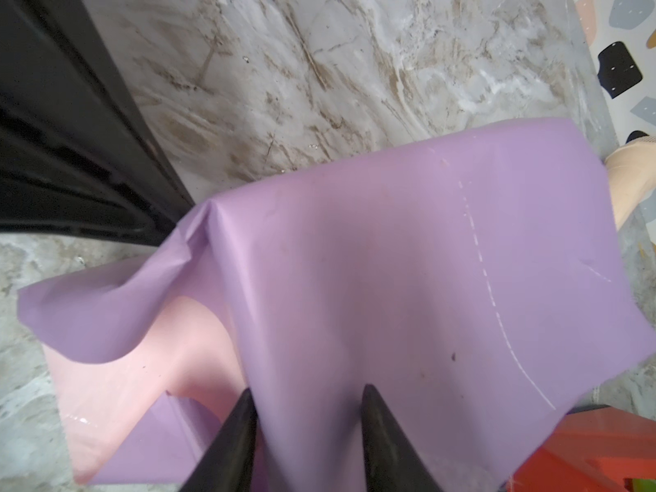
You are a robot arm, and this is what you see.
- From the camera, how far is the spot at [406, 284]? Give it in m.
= 0.103
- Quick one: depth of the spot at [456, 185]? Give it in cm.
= 11.4
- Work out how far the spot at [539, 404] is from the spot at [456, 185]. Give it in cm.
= 9.8
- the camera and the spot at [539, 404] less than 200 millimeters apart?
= Yes.
